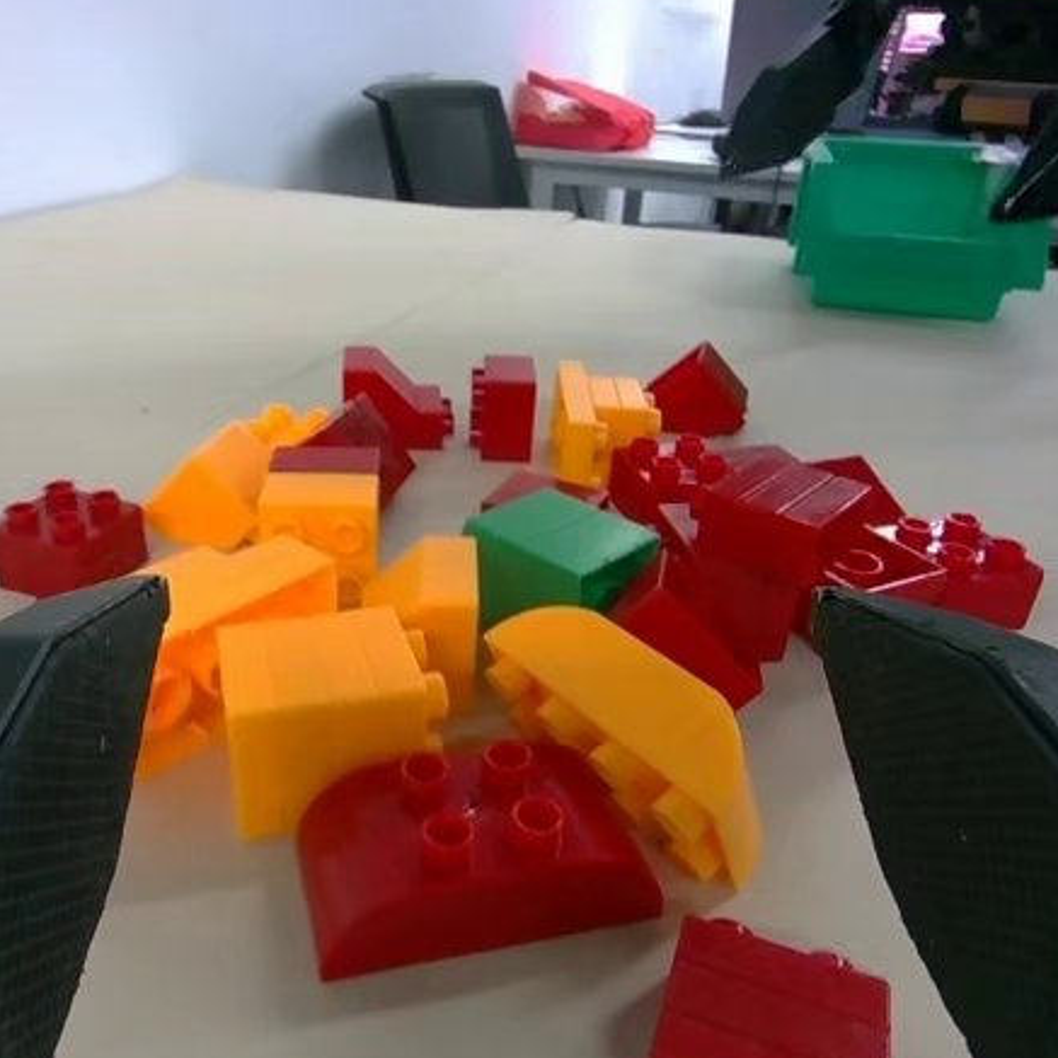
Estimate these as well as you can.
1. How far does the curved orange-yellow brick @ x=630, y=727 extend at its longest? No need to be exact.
approximately 0.06 m
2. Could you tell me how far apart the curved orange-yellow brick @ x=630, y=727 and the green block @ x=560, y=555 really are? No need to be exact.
approximately 0.06 m
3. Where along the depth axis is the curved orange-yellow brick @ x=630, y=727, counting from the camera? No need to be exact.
approximately 0.16 m
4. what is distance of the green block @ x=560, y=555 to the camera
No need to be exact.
approximately 0.21 m
